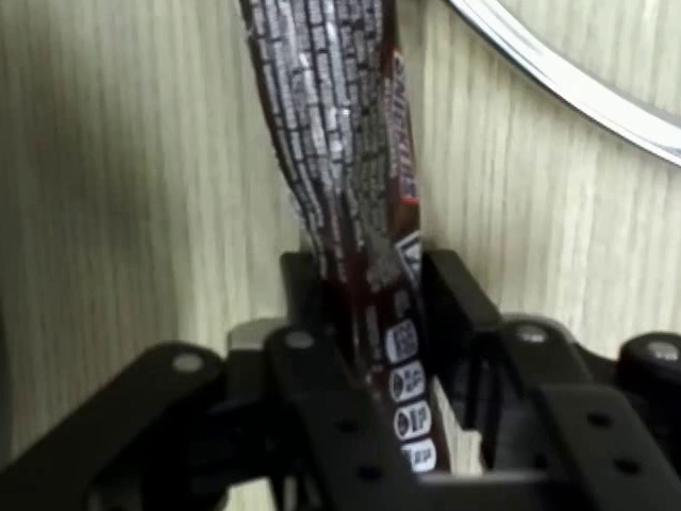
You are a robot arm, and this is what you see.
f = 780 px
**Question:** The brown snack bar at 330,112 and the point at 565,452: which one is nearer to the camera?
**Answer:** the point at 565,452

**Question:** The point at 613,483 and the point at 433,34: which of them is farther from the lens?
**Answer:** the point at 433,34

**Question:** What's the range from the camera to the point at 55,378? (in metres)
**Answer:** 0.182 m

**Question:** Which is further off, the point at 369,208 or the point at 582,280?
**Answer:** the point at 582,280

